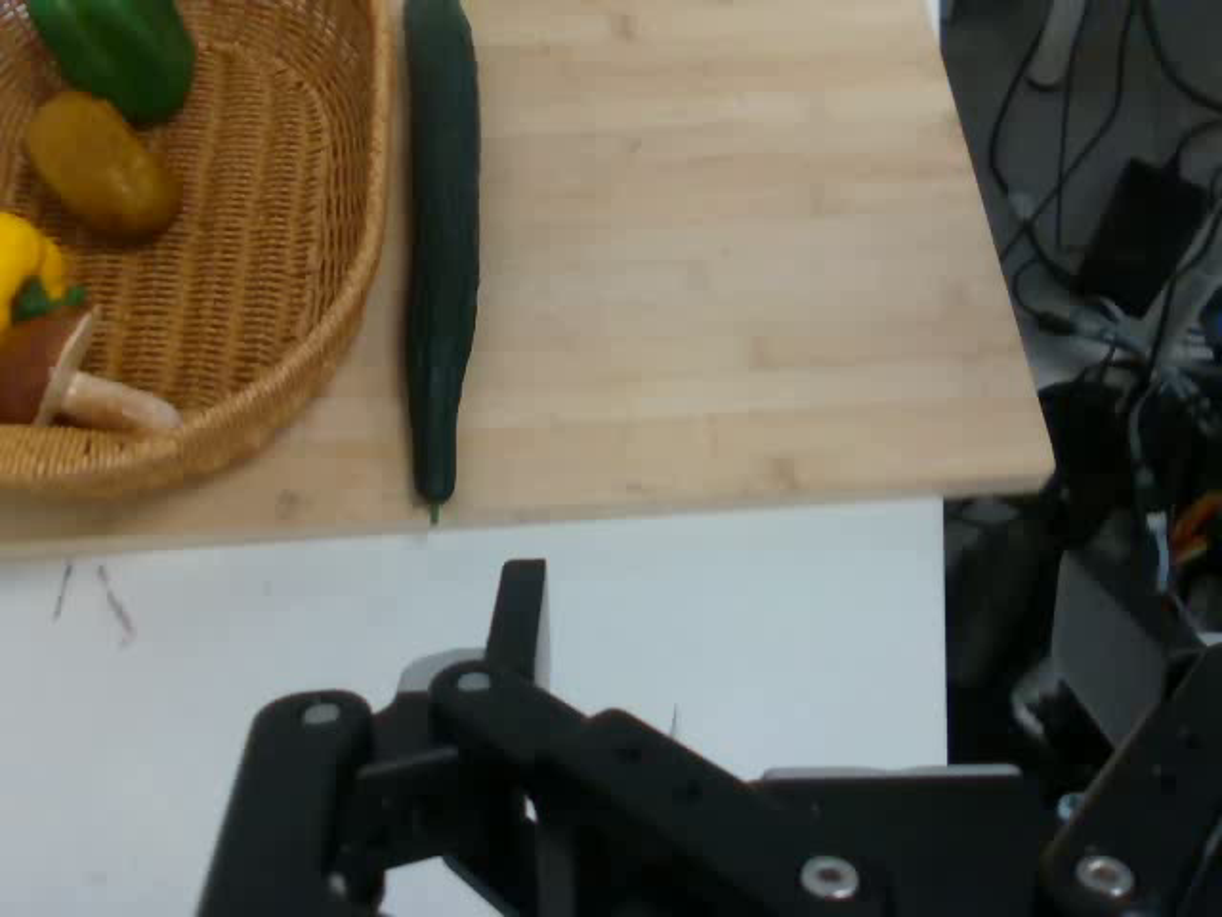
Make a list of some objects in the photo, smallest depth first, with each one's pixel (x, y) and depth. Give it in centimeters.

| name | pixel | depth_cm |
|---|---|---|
| brown mushroom | [42, 381] | 49.9 |
| yellow bell pepper | [27, 255] | 54.0 |
| green cucumber | [440, 325] | 56.5 |
| brown potato | [79, 144] | 58.3 |
| brown wicker basket | [241, 314] | 59.4 |
| green bell pepper | [138, 56] | 61.6 |
| wooden cutting board | [737, 253] | 62.9 |
| black power adapter | [1154, 214] | 155.9 |

